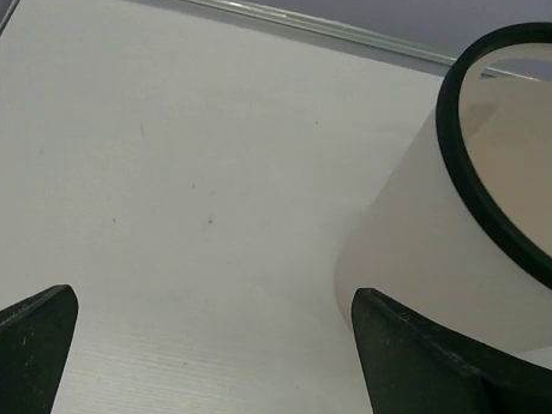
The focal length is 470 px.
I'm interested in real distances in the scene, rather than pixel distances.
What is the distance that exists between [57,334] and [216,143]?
1.308 feet

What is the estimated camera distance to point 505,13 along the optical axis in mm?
619

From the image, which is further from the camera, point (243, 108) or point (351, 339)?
point (243, 108)

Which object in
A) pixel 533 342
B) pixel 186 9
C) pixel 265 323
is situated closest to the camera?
pixel 533 342

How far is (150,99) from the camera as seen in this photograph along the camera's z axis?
52.5cm

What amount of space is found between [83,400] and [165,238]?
16.3 centimetres

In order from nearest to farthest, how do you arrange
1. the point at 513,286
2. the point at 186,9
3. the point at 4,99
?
the point at 513,286 < the point at 4,99 < the point at 186,9

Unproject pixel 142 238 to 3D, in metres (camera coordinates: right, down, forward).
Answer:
(-0.129, 0.030, 0.444)

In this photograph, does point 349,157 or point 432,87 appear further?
point 432,87

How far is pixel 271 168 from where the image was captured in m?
0.51

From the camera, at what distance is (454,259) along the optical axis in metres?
0.27

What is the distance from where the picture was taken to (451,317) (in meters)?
0.31

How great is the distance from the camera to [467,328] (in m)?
0.30

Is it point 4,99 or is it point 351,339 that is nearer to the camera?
point 351,339

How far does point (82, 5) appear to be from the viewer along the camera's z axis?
57.7cm

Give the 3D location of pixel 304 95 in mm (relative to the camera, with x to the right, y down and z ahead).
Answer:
(32, -131, 569)

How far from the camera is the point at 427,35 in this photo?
662 millimetres

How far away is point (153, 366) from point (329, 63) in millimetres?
417

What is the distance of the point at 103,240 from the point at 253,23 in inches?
13.72

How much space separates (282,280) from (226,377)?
10.7 centimetres

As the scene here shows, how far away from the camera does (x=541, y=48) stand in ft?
1.06

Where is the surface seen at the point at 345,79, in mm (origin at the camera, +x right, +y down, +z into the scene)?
(83, -154, 594)

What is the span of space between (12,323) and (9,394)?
0.02 meters
